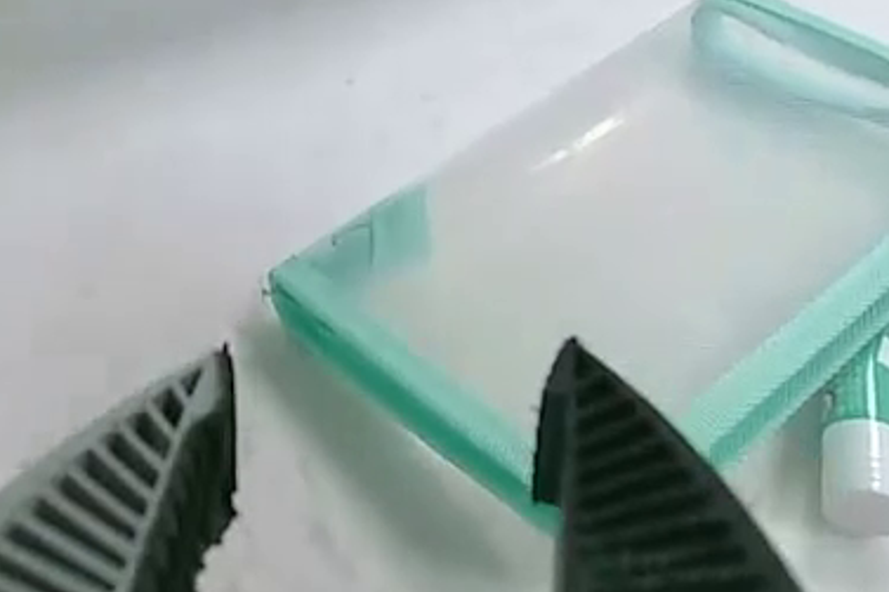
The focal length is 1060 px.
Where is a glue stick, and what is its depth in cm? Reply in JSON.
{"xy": [864, 451], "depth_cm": 26.6}
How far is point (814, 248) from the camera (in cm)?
33.5
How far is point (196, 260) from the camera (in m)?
0.348
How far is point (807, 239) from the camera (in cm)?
33.7
